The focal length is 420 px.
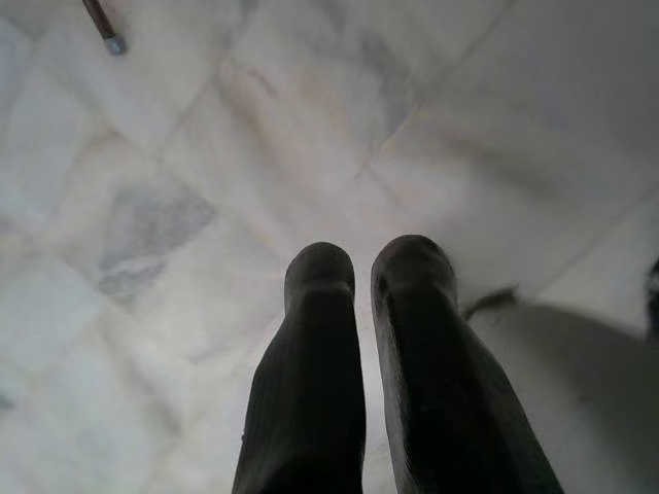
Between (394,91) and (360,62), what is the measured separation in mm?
64

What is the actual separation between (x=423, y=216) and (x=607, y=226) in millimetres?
252

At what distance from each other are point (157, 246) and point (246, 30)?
0.362 meters

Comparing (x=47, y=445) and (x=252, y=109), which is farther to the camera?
(x=47, y=445)

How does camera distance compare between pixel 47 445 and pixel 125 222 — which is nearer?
pixel 125 222

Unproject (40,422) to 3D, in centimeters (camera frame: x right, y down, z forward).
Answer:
(-55.5, 33.5, 79.9)

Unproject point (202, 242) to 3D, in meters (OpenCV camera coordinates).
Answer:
(-0.207, -0.006, 0.671)

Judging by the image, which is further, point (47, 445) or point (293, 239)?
point (47, 445)

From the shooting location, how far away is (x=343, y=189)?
2.053ft

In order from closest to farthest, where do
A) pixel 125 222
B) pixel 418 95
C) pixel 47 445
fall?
pixel 418 95 → pixel 125 222 → pixel 47 445

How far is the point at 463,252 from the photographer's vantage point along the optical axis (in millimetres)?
612

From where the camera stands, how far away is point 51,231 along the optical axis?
0.716 metres

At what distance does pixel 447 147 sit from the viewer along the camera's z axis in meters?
0.598

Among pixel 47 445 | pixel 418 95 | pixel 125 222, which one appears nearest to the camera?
pixel 418 95

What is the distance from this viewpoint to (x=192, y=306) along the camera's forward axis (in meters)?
0.689

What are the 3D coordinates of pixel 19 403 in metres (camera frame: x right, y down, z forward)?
(-0.597, 0.300, 0.802)

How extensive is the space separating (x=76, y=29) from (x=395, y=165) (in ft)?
1.784

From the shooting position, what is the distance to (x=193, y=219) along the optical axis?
0.668m

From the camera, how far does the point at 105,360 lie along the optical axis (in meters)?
0.738

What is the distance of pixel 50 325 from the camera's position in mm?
752

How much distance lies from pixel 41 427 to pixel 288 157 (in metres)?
0.703

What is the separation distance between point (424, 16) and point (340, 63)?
0.132 meters

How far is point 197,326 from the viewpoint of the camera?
693 millimetres
